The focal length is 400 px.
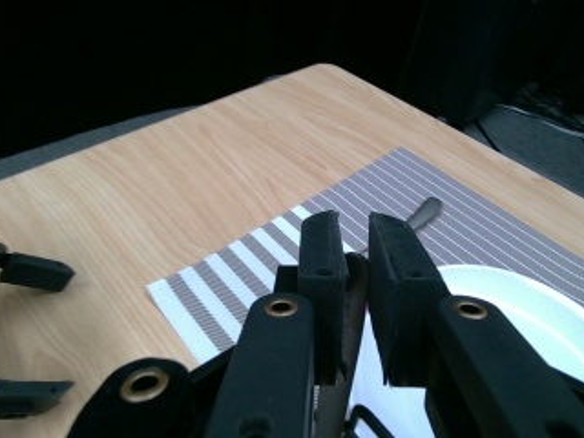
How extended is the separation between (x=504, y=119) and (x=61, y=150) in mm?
1651

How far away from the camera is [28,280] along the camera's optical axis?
28.1 centimetres

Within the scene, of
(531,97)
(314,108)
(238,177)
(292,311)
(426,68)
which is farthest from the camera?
(531,97)

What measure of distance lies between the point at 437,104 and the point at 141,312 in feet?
4.799

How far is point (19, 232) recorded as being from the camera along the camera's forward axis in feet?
1.114

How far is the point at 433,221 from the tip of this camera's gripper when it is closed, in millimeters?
273

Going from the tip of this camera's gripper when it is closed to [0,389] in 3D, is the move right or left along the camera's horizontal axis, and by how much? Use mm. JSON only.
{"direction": "left", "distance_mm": 168}

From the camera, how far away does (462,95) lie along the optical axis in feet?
4.624

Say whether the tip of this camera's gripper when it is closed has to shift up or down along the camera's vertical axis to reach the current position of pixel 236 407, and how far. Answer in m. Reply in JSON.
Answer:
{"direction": "down", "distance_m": 0.017}

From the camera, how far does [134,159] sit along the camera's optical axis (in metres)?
0.408

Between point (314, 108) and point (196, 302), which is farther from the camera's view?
point (314, 108)

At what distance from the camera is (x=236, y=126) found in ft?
1.493

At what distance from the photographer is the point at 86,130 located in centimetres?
115.0

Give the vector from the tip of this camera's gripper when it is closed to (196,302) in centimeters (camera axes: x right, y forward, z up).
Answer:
(-8.6, 18.5, -5.5)

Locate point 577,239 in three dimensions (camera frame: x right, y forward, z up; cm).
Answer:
(26.5, 34.8, -2.0)

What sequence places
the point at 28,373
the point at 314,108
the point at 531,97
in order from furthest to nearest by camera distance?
the point at 531,97 > the point at 314,108 > the point at 28,373

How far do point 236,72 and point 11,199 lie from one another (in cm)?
110.0

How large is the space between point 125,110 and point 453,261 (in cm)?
111.6

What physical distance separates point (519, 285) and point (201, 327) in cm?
23.9

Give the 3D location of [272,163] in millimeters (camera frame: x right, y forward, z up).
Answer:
(-19, 411, 57)

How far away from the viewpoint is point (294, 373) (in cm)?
5.5

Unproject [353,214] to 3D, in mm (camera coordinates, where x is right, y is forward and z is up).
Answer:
(57, 364, 4)

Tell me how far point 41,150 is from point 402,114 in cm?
102.0

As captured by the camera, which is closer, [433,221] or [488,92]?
[433,221]

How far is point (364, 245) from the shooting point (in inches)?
13.27

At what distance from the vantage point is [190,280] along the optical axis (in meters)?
0.310
